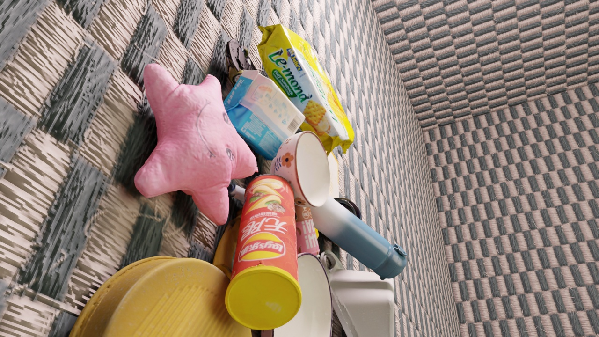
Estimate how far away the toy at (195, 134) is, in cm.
50.4
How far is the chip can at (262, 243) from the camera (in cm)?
49.3
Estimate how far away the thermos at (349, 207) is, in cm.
88.2
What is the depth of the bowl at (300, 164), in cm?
64.2
